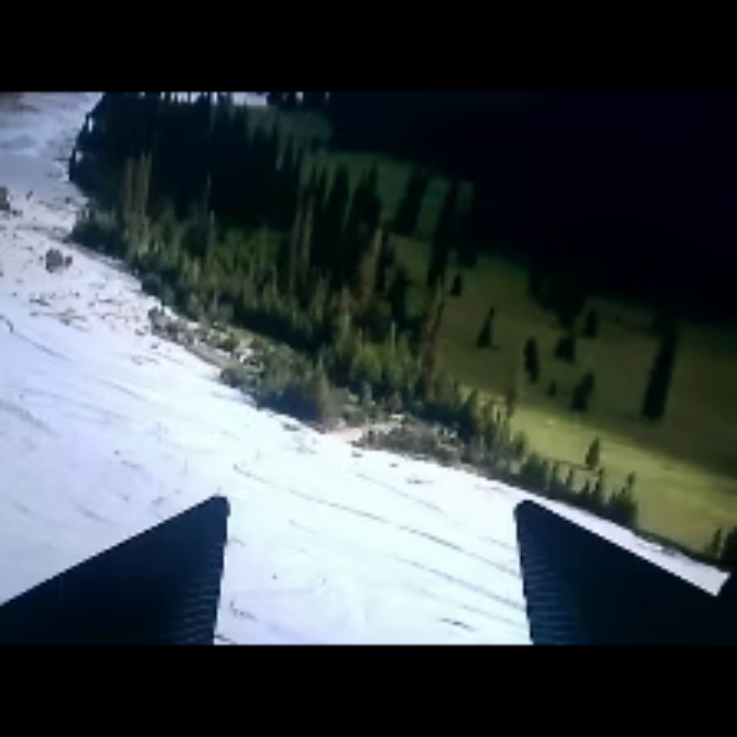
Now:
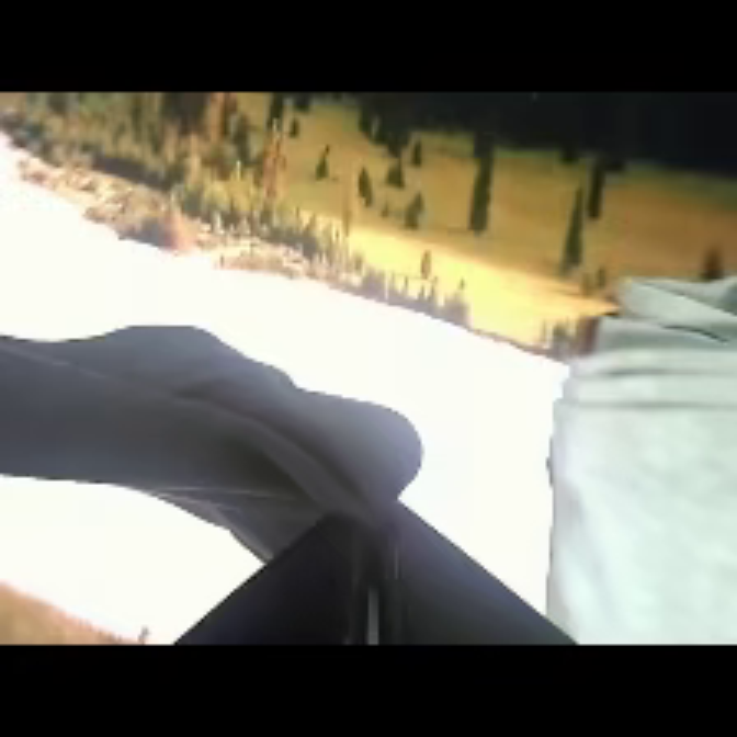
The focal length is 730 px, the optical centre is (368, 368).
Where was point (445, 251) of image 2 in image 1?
[615, 439]
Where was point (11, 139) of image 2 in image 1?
[142, 285]
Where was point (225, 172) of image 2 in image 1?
[378, 335]
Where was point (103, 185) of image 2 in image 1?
[243, 343]
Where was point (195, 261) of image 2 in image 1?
[340, 435]
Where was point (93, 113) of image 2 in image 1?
[235, 258]
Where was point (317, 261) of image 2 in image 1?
[474, 443]
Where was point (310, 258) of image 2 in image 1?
[467, 439]
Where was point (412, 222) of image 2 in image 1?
[581, 403]
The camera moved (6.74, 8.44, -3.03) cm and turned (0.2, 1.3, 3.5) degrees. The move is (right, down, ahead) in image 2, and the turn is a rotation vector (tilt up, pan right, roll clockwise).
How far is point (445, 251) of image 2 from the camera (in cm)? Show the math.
Same point in image 1: (615, 439)
Lens distortion: small
Corrected for the turn = (615, 439) rotated by (-0.2, -1.3, -3.5) degrees = (601, 426)
Shift in y = 426 - 251 = 175 px
Pixels from centre = 426 - 368 = 58 px
Depth = (focal length * move down - pixels from centre * move ahead) / shift = (730 * 8.44 - 58 * (-3.03)) / 175 = (6161.2 - (-175.74)) / 175 = 6336.94 / 175 = 36.2 cm
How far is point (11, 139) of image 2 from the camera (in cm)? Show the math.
Same point in image 1: (142, 285)
Lens distortion: small
Corrected for the turn = (142, 285) rotated by (-0.2, -1.3, -3.5) degrees = (119, 302)
Shift in y = 302 - 139 = 163 px
Pixels from centre = 302 - 368 = -66 px
Depth = (focal length * move down - pixels from centre * move ahead) / shift = (730 * 8.44 - (-66) * (-3.03)) / 163 = (6161.2 - 199.98) / 163 = 5961.22 / 163 = 36.6 cm
